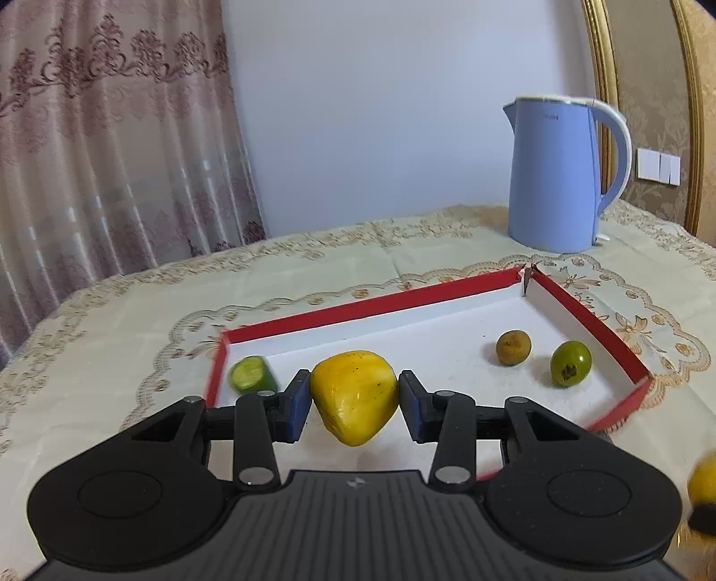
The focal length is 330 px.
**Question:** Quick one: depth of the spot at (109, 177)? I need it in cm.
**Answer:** About 70.7cm.

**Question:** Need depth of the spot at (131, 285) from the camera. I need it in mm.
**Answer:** About 521mm.

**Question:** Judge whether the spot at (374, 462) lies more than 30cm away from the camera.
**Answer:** No.

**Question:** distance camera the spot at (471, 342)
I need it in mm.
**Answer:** About 285mm.

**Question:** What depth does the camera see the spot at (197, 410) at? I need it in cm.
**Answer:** About 8.5cm.

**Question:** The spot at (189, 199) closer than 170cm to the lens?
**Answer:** Yes.

